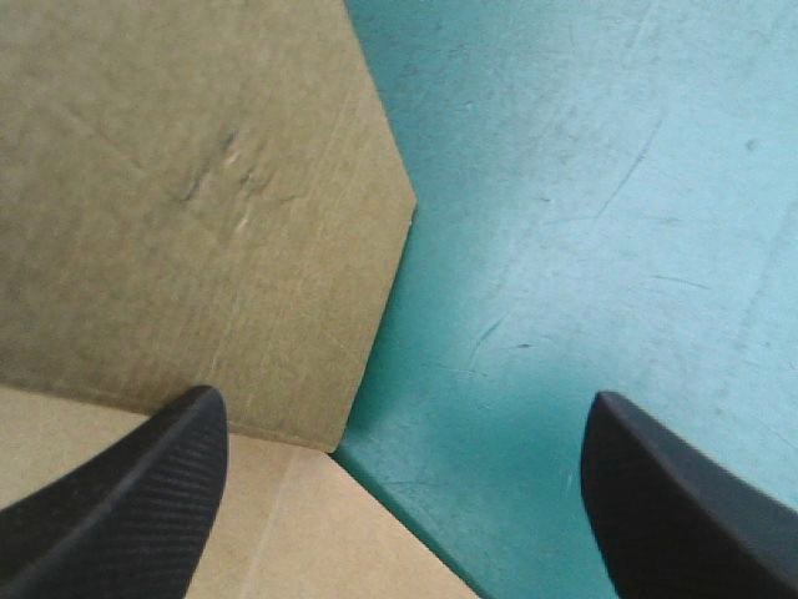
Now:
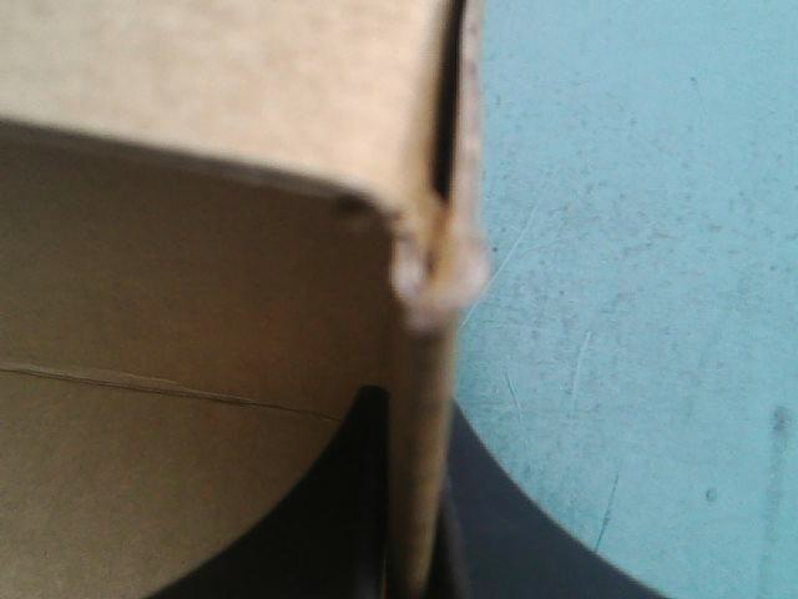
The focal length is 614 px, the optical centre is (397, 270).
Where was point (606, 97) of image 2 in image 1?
out of view
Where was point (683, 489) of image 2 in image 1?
[728, 139]
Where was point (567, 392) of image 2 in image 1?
[633, 45]
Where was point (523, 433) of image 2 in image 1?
[579, 79]
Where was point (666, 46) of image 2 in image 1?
out of view
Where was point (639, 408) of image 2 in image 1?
[703, 64]
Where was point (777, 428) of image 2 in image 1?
out of view
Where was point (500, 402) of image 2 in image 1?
[563, 51]
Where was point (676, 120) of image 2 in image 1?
out of view
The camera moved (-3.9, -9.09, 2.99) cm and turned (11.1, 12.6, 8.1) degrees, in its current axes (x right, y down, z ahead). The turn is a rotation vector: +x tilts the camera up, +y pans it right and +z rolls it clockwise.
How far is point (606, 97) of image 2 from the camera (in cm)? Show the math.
Same point in image 1: out of view, so can't triangulate
Depth ≈ 27.4 cm
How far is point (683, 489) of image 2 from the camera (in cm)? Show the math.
Same point in image 1: (728, 139)
Lens distortion: small
With the camera's turn undone = (728, 139) rotated by (-11.1, -12.6, -8.1) degrees = (553, 234)
Parallax in y = 234 - 489 = -255 px
Pixels from centre = 234 - 270 = -36 px
Depth = (focal length * move down - pixels from centre * move ahead) / parallax = (614 * (-9.09) - (-36) * 2.99) / (-255) = (-5581.26 - (-107.64)) / (-255) = -5473.62 / (-255) = 21.5 cm
